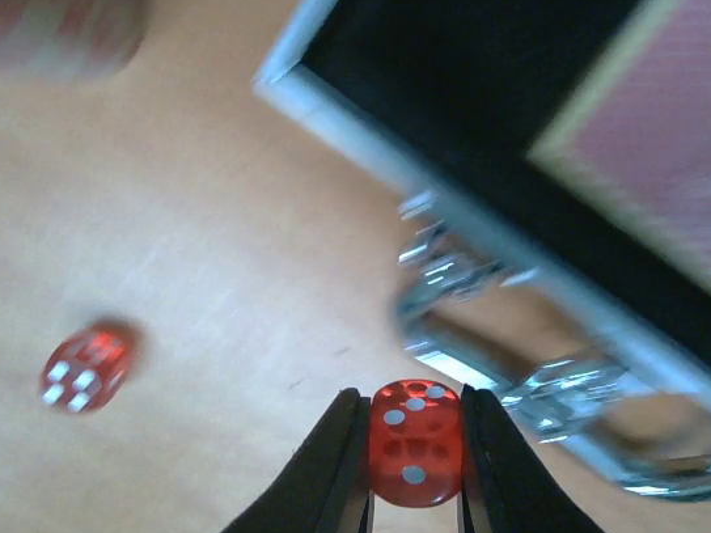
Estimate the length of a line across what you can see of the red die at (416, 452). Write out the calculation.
Actual size ≈ 2.0 cm
Edge pixels: (416, 380), (416, 506)
Size in pixels = 506 − 380 = 126 px
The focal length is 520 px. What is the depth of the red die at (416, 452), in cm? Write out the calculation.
Distance from the camera = focal length × actual size / size in pixels = 520 × 2.0 / 126 = 8.3 cm
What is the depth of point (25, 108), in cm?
13.5
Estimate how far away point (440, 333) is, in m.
0.147
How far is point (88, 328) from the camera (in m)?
0.149
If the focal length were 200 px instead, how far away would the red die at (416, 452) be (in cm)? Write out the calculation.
Distance from the camera = focal length × actual size / size in pixels = 200 × 2.0 / 126 = 3.2 cm
